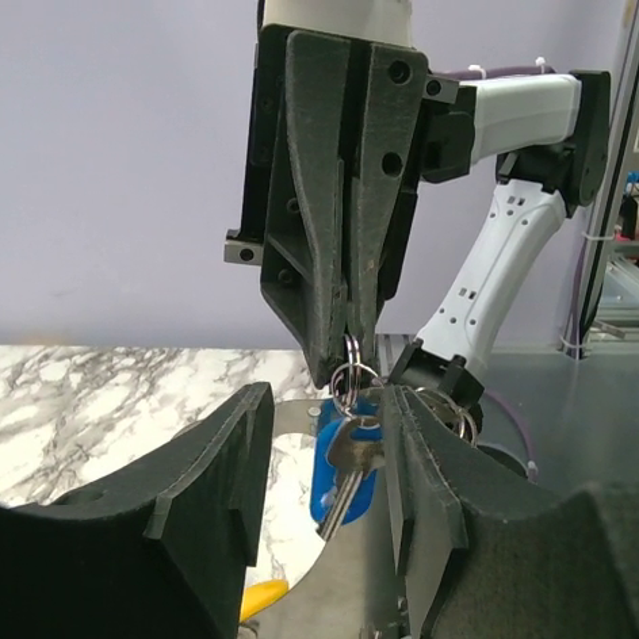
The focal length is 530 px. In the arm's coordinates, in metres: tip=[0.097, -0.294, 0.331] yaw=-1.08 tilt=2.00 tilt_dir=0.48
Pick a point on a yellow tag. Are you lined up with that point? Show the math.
Yellow tag: at (263, 596)
Spot straight below the gripper: below the image
Offset right in the image ≈ -0.068 m
Offset up in the image ≈ 0.170 m
Image right, in the arm's axes = (cos(yaw), sin(yaw)) = (cos(-1.08), sin(-1.08)) = (0.471, -0.882)
Image up, in the arm's axes = (-sin(yaw), cos(yaw)) = (0.882, 0.471)
Move = offset right × image right + offset up × image up = -0.068 × (0.471, -0.882) + 0.170 × (0.882, 0.471) = (0.118, 0.140) m
New position = tip + move = (0.097, -0.294) + (0.118, 0.140) = (0.215, -0.154) m
Length of the move = √(0.118² + 0.140²) = 0.183 m
Lined up (within 0.02 m)? 0.183 ≥ 0.02, so no
